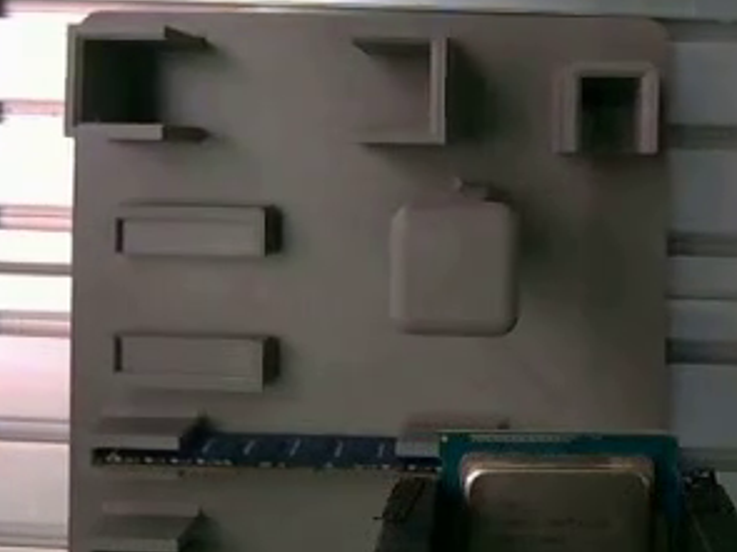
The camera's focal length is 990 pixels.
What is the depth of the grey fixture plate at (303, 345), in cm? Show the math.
Real size ~ 21.7 cm
Edges: (74, 294), (664, 297)
Apparent size = sqrt((664 - 74)**2 + (297 - 294)**2) = 590 px
Distance from the camera = focal length * real size / apparent size = 990 * 21.7 / 590 = 36.4 cm
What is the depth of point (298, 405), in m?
0.362
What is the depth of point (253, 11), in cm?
36.6
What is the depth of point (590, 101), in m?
0.351
